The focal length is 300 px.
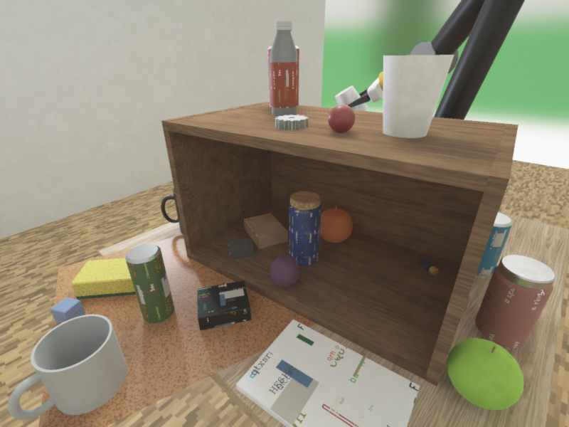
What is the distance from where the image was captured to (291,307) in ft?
1.787

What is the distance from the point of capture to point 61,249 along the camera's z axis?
7.250ft

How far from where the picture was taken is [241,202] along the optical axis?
77.9cm

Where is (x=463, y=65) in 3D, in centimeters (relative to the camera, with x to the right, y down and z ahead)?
(35.2, -29.2, 59.8)

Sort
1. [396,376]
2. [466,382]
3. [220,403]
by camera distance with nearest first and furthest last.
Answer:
[466,382] < [396,376] < [220,403]

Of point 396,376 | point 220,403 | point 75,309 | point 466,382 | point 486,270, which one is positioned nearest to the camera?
point 466,382

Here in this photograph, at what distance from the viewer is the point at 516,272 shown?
0.431 m

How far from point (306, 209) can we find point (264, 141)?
182mm

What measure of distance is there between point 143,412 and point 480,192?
4.516 feet

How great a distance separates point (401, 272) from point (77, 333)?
56.5cm

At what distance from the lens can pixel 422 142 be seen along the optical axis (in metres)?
0.402

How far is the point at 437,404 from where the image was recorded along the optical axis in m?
0.399

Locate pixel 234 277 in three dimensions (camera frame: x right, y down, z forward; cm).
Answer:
(-10.2, 12.9, 61.6)

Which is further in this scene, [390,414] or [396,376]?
[396,376]

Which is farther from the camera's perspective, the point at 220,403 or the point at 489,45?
the point at 220,403

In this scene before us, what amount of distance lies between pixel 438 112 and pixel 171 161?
1.892 ft

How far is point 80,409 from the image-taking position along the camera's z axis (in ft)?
1.273

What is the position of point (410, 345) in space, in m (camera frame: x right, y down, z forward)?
(0.190, 0.200, 0.460)

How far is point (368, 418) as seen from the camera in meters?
0.375

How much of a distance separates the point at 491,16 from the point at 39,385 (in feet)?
6.319

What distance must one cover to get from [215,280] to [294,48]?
471mm

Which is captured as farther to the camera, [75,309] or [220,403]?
[220,403]

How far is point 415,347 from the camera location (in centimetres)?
45.7
